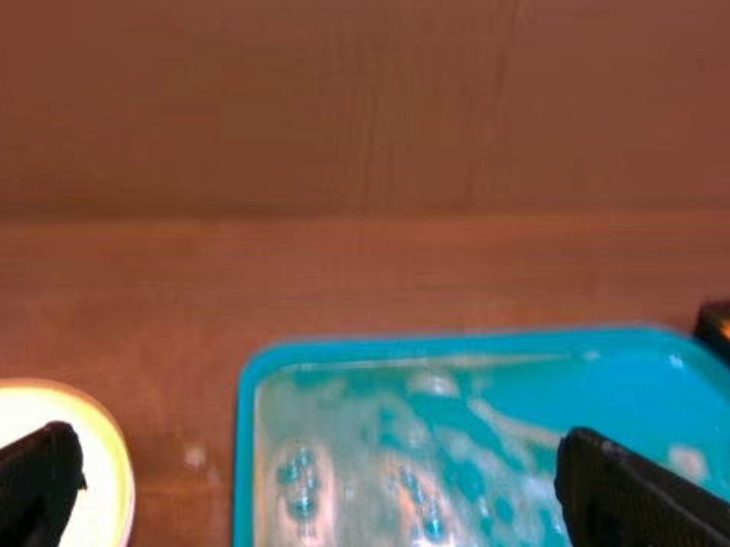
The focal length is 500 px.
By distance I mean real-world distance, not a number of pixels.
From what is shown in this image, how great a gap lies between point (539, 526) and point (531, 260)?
0.34 m

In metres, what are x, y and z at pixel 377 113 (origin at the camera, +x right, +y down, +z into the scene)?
(0.014, -0.188, 0.584)

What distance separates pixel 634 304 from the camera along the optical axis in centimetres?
54.0

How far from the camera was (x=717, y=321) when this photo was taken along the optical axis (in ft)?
1.51

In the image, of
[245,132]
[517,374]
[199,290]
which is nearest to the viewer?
[517,374]

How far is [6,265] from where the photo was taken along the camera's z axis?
19.43 inches

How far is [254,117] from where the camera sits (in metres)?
0.56

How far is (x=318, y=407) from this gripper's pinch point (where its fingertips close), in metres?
0.29

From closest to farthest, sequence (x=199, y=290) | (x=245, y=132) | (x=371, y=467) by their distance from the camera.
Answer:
(x=371, y=467) → (x=199, y=290) → (x=245, y=132)

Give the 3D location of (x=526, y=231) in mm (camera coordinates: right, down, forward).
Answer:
(206, -54, 657)

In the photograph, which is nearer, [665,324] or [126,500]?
[126,500]

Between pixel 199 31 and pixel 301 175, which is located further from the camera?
pixel 301 175

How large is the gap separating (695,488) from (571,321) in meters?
0.46

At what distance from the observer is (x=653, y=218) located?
723 millimetres

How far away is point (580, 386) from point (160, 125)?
499 mm

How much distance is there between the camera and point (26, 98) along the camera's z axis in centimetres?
49.6

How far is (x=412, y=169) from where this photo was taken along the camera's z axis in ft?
2.09

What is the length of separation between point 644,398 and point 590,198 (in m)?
0.38

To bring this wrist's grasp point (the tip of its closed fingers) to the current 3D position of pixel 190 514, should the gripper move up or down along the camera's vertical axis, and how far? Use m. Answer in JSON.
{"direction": "down", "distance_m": 0.118}

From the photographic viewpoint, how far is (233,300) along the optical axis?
0.48m

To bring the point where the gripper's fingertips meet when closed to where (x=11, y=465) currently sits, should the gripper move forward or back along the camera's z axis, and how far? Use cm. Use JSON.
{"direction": "back", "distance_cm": 2.5}

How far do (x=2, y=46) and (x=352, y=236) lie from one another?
0.42m

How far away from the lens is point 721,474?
0.37m

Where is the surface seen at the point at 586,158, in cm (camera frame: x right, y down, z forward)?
(29.2, -15.3, 68.5)

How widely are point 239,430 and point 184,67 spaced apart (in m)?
0.39

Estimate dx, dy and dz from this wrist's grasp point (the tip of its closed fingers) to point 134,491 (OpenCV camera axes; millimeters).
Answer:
(-130, 99, 192)
